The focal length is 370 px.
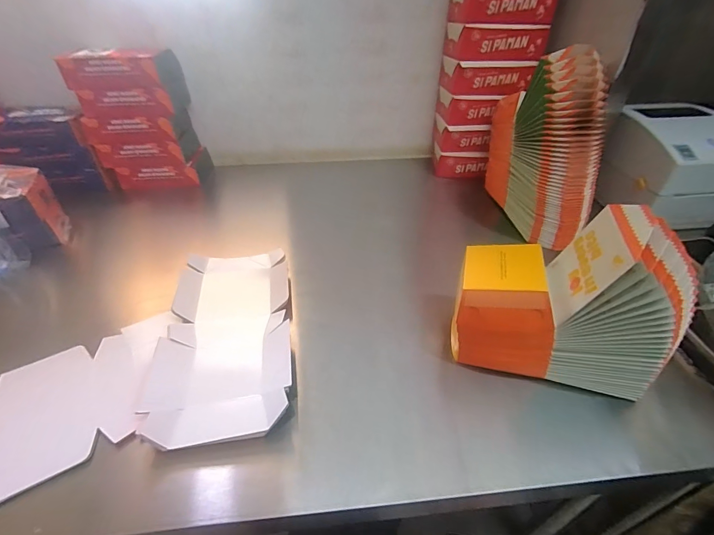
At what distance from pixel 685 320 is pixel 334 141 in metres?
0.791

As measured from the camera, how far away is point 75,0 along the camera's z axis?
72.2cm

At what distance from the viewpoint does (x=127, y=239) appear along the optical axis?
3.027 ft

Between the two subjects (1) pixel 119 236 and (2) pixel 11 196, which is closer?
(2) pixel 11 196

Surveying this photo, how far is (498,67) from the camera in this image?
75.3cm

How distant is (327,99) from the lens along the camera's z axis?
2.927ft

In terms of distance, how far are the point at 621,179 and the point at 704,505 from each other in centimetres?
58.7

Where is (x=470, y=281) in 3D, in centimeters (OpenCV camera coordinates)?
(13.4, 1.6, 43.2)

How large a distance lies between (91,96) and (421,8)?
69.3cm

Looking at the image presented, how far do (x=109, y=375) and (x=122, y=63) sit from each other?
0.571 metres

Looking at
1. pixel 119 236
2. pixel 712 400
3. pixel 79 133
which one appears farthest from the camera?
pixel 119 236

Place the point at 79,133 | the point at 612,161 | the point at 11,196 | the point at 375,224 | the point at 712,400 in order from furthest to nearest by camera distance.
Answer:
the point at 375,224
the point at 79,133
the point at 612,161
the point at 11,196
the point at 712,400

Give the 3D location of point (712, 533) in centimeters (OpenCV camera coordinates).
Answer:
(61.9, 46.3, 63.6)

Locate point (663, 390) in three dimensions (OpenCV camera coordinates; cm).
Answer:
(45.9, 18.5, 54.7)

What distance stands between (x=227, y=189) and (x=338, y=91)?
440mm

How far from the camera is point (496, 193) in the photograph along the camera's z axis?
2.665 ft

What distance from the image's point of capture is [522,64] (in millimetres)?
757

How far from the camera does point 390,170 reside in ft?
3.566

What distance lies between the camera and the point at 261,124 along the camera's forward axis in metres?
0.919

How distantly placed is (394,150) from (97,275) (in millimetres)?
805

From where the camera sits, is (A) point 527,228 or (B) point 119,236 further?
(B) point 119,236

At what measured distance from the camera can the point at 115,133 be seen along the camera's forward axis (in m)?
0.760

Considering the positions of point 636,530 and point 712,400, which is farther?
point 636,530
